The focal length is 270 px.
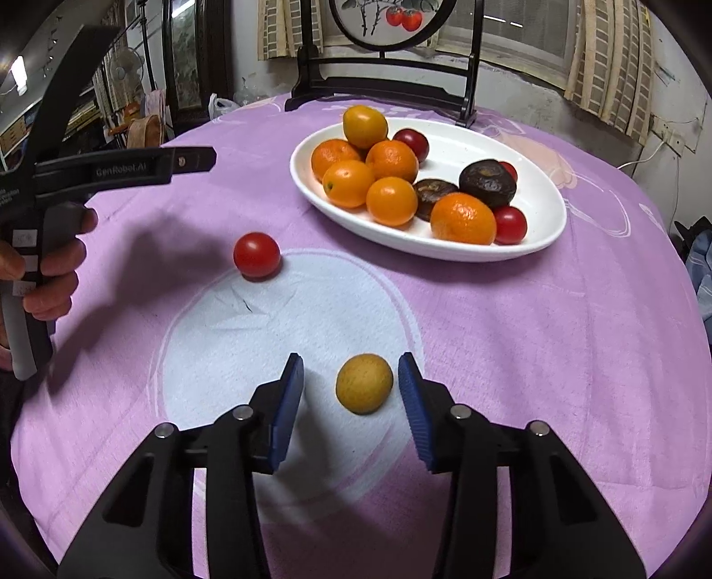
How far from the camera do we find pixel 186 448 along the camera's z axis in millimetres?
61

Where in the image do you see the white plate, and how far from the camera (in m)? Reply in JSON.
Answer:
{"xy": [545, 222], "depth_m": 0.182}

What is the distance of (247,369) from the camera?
0.13 metres

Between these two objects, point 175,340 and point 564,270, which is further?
point 564,270

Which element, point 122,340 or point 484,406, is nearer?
point 484,406

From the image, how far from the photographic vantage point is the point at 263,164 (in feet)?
0.92

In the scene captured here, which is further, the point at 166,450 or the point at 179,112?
the point at 179,112

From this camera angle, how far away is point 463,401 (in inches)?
4.73

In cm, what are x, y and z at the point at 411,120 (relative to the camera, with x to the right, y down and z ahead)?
(7.4, -21.5, 29.2)

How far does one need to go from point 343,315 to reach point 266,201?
0.456 feet

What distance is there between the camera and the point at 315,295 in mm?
164

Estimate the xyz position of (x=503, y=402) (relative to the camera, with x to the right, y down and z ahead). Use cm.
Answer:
(7.8, 5.7, 11.7)

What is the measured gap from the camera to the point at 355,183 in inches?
7.10

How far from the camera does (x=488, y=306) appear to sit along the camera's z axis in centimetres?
15.6

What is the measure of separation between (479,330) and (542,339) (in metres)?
0.05

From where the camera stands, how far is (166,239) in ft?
0.67

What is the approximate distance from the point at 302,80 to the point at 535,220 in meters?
0.52

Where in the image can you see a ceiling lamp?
(18, 75)

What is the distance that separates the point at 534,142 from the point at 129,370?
0.58 meters
